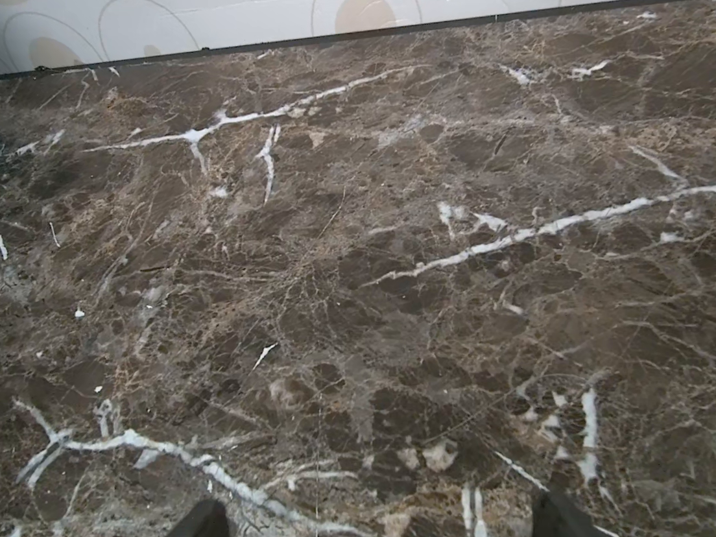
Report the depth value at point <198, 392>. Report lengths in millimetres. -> Around 250 mm.
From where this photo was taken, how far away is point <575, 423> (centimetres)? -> I'd estimate 20.0 cm.
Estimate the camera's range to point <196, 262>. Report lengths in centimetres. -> The depth is 29.4 cm.
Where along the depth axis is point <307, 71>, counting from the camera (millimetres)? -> 366 mm or so.
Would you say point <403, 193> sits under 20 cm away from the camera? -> no
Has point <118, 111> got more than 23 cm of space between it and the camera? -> yes
